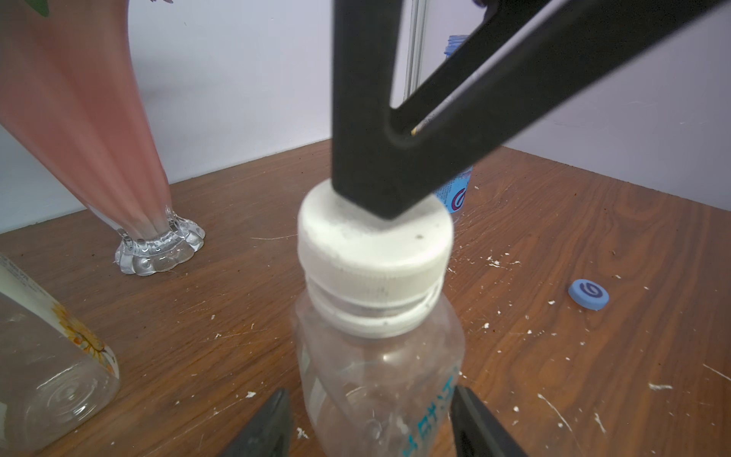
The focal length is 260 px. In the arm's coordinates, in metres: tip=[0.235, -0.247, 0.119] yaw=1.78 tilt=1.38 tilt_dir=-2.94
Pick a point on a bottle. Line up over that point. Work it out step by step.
Bottle: at (64, 386)
Going straight down, the gripper lands at: (366, 394)
Offset right in the picture ≈ -0.202 m
Offset up in the picture ≈ 0.039 m
Picture right, in the arm's axes = (cos(yaw), sin(yaw)) = (cos(1.78), sin(1.78)) = (-0.208, 0.978)
Picture up, in the arm's axes = (-sin(yaw), cos(yaw)) = (-0.978, -0.208)
Move = offset right × picture right + offset up × picture up = -0.202 × (-0.208, 0.978) + 0.039 × (-0.978, -0.208) = (0.004, -0.206) m
Target = tip + move = (0.235, -0.247) + (0.004, -0.206) = (0.239, -0.453) m
Length of the move = √(0.004² + (-0.206)²) = 0.206 m
Lined up already (within 0.02 m)? 0.206 ≥ 0.02, so no
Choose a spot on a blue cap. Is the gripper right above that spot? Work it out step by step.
Blue cap: at (587, 292)
Going straight down, the gripper lands at: (366, 394)
Offset right in the picture ≈ 0.231 m
Offset up in the picture ≈ 0.139 m
Picture right, in the arm's axes = (cos(yaw), sin(yaw)) = (cos(1.78), sin(1.78)) = (-0.208, 0.978)
Picture up, in the arm's axes = (-sin(yaw), cos(yaw)) = (-0.978, -0.208)
Move = offset right × picture right + offset up × picture up = 0.231 × (-0.208, 0.978) + 0.139 × (-0.978, -0.208) = (-0.184, 0.197) m
Target = tip + move = (0.235, -0.247) + (-0.184, 0.197) = (0.051, -0.050) m
Length of the move = √((-0.184)² + 0.197²) = 0.270 m
Lined up (within 0.02 m)? 0.270 ≥ 0.02, so no
